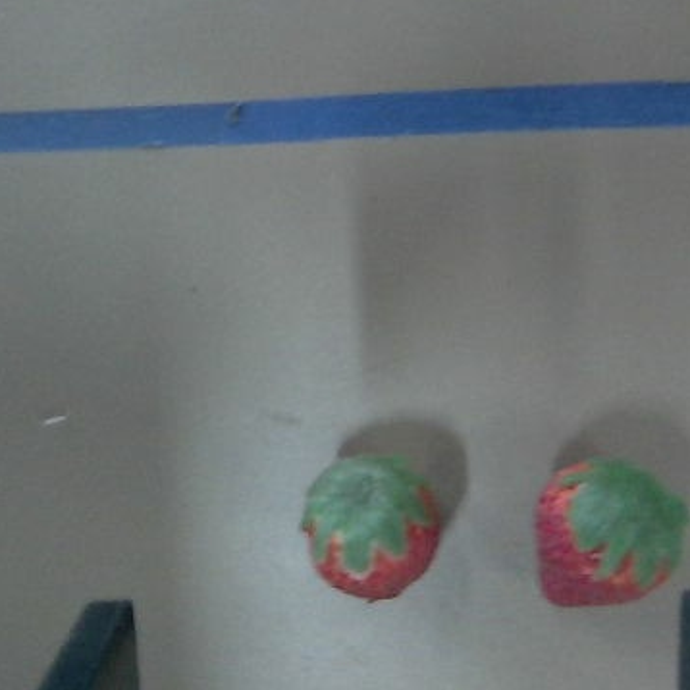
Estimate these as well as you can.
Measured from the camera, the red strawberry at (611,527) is 18.4 cm away.
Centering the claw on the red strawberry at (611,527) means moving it 4.5 cm right and 0.7 cm up.
